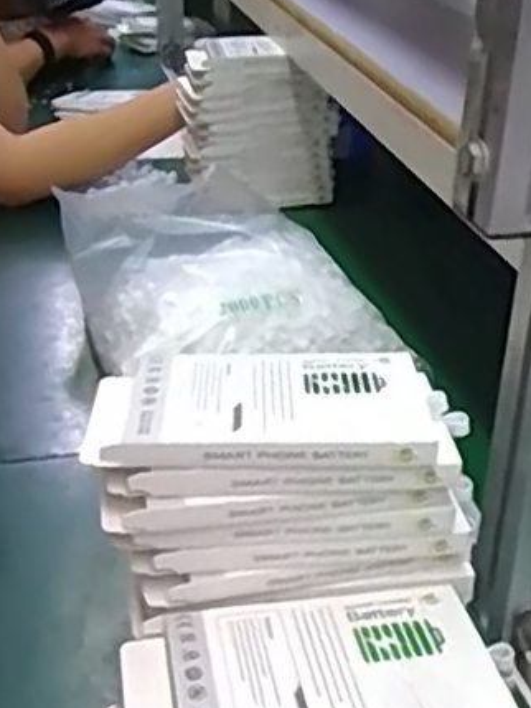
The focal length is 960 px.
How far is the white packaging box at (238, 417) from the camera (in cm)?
44.1
